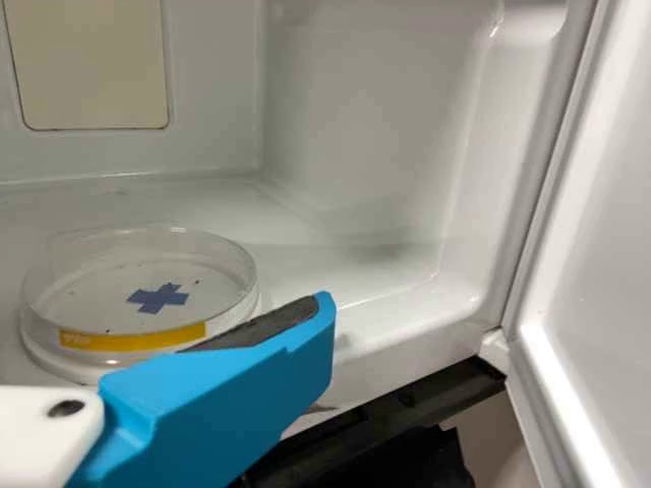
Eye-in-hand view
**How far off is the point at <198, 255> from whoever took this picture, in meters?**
About 0.234 meters

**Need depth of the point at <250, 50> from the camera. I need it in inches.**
About 14.7 inches

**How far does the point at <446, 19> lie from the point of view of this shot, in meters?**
About 0.230 meters

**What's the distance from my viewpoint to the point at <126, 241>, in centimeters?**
About 23.0 centimeters

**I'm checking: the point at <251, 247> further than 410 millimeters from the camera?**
No

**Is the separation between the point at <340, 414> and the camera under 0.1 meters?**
No

